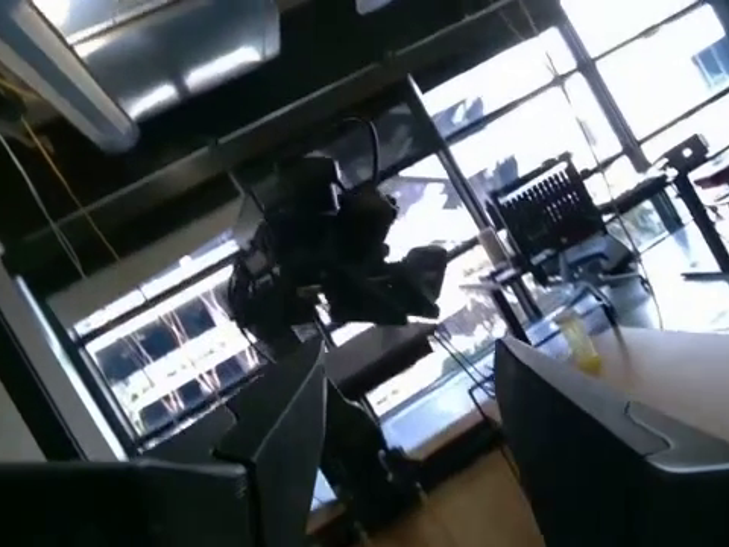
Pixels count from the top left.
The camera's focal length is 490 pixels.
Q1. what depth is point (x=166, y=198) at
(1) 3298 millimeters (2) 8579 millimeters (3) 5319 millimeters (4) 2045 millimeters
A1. 1

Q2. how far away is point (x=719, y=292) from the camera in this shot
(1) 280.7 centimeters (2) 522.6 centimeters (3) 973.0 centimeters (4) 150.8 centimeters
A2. 1

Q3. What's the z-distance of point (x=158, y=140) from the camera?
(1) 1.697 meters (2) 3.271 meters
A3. 2

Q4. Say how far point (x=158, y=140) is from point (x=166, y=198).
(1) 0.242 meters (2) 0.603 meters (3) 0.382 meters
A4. 3

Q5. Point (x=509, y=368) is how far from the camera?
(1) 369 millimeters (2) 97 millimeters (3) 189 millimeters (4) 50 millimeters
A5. 2

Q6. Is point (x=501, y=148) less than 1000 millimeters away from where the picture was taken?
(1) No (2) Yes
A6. 1

